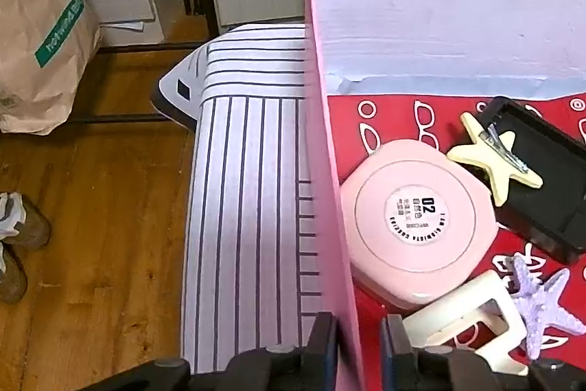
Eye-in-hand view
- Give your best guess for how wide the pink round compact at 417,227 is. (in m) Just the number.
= 0.072
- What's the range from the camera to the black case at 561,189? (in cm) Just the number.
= 25.7
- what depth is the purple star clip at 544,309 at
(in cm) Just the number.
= 23.0
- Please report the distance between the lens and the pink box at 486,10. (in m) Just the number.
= 0.257
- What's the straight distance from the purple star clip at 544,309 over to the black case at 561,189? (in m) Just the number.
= 0.067
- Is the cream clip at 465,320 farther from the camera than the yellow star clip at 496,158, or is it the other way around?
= yellow star clip
